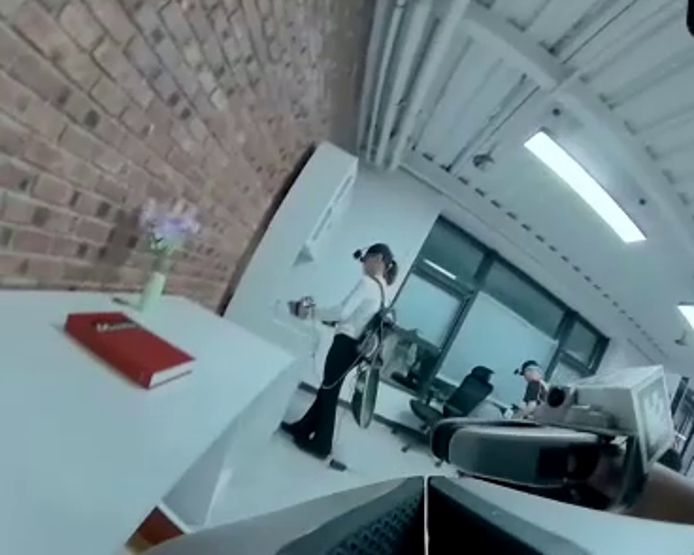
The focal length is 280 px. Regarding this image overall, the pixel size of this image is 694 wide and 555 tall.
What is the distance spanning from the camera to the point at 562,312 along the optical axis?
142.17 inches

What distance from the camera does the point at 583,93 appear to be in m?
1.345

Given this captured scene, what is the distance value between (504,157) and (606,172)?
1002 millimetres

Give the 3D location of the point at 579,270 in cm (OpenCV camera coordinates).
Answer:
(327.0, -24.7, 326.4)

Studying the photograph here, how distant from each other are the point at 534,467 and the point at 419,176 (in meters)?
3.612

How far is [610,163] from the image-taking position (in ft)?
5.503

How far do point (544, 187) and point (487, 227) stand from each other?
0.941 m

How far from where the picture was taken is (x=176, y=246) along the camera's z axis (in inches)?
38.36

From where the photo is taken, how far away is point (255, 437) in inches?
72.54

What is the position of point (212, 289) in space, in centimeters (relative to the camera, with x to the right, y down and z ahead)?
(-83.5, 5.4, 178.7)

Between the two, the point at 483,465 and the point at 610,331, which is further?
the point at 610,331

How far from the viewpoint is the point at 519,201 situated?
9.790ft

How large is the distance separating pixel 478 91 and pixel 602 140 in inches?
43.03

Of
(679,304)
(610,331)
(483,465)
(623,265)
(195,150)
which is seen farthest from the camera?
(610,331)

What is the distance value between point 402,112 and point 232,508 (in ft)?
10.008

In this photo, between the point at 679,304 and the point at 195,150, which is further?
the point at 679,304

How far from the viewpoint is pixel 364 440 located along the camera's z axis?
255.5 centimetres

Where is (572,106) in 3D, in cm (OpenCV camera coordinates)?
(132.5, -118.9, 139.3)

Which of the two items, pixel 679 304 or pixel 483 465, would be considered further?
pixel 679 304

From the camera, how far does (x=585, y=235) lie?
102.95 inches

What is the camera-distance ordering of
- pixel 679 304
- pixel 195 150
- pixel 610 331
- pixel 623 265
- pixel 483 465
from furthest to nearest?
pixel 610 331
pixel 623 265
pixel 679 304
pixel 195 150
pixel 483 465

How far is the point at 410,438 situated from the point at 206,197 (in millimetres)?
3172

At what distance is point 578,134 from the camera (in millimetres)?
1717
